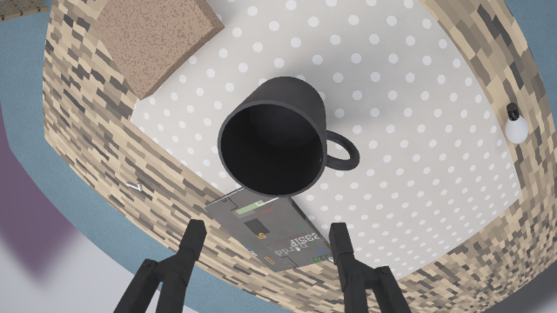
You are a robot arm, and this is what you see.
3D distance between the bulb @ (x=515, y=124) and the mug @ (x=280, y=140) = 308 millimeters
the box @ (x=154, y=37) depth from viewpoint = 200 millimeters
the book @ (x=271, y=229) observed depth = 342 millimeters
